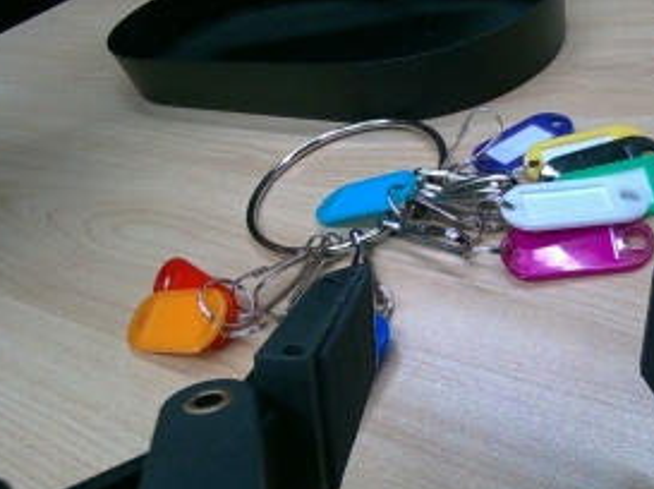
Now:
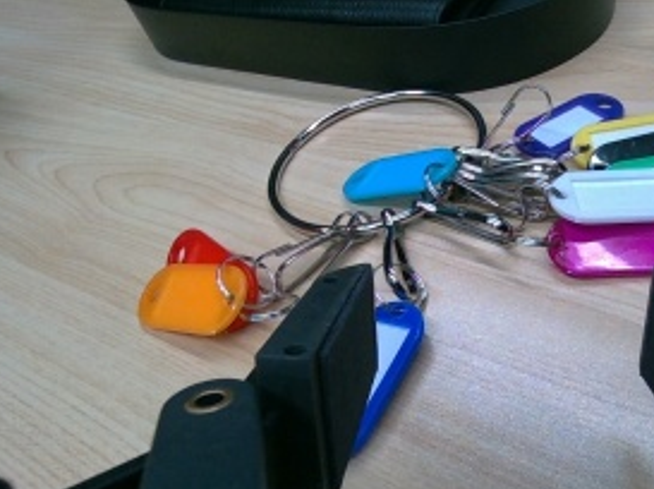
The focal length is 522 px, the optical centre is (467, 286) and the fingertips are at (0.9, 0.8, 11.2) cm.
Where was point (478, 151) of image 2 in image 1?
[438, 171]
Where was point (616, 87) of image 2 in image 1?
[567, 106]
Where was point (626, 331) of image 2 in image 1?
[574, 327]
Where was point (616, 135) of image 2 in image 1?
[564, 149]
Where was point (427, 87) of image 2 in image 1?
[393, 116]
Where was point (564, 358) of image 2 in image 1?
[517, 353]
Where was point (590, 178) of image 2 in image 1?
[539, 190]
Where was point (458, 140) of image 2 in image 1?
[421, 162]
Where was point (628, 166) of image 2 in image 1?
[574, 177]
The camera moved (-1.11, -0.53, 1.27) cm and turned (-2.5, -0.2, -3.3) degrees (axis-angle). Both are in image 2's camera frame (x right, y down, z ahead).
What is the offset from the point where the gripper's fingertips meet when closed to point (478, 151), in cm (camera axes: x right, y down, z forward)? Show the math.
In image 1: (438, 171)
Lens distortion: small
Corrected for the turn = (438, 171) rotated by (2.5, 0.2, 3.3) degrees = (447, 145)
Shift in x = 447 - 478 = -31 px
Pixels from centre = 447 - 467 = -20 px
Depth = (focal length * move right - pixels from centre * move ahead) / shift = (522 * (-1.11) - (-20) * 1.27) / (-31) = (-579.42 - (-25.4)) / (-31) = -554.02 / (-31) = 17.9 cm
Right of the camera = (x - centre x) * depth / focal length = (478 - 467) * 17.9 / 522 = 0.4 cm
Down from the camera = (y - centre y) * depth / focal length = (151 - 286) * 17.9 / 522 = -4.6 cm
From the fingertips = (right, down, depth) - fingertips = (0.4, -4.6, 17.9) - (0.9, 0.8, 11.2) = (-0.5, -5.4, 6.7) cm
Between the fingers? no
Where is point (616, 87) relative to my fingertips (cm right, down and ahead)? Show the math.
In image 1: (567, 106)
Lens distortion: small
Corrected for the turn = (567, 106) rotated by (2.5, 0.2, 3.3) degrees = (582, 86)
Shift in x = 582 - 616 = -34 px
Pixels from centre = 582 - 467 = 115 px
Depth = (focal length * move right - pixels from centre * move ahead) / shift = (522 * (-1.11) - 115 * 1.27) / (-34) = (-579.42 - 146.05) / (-34) = -725.47 / (-34) = 21.3 cm
Right of the camera = (x - centre x) * depth / focal length = (616 - 467) * 21.3 / 522 = 6.1 cm
Down from the camera = (y - centre y) * depth / focal length = (87 - 286) * 21.3 / 522 = -8.1 cm
From the fingertips = (right, down, depth) - fingertips = (6.1, -8.1, 21.3) - (0.9, 0.8, 11.2) = (5.2, -8.9, 10.1) cm
Between the fingers? no
